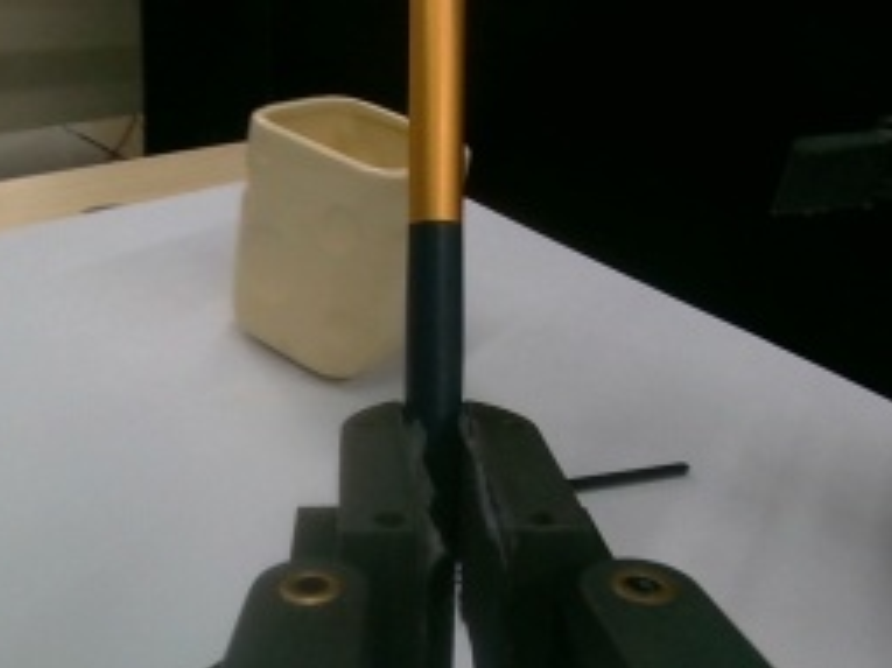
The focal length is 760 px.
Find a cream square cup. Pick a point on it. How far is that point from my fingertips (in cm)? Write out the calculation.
Where the fingertips would meet: at (425, 471), depth ≈ 11.4 cm
Cream square cup: at (320, 239), depth ≈ 33.0 cm
Forward = object depth − fingertip depth = 33.0 − 11.4 = 21.6 cm
Right of the fingertips ≈ -2.8 cm
Down from the fingertips ≈ -8.6 cm
Distance = √(forward² + right² + down²) = √(21.6² + (-2.8)² + (-8.6)²) = 23.4 cm
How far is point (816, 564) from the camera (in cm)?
34.4
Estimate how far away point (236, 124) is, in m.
1.370
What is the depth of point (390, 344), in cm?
38.0
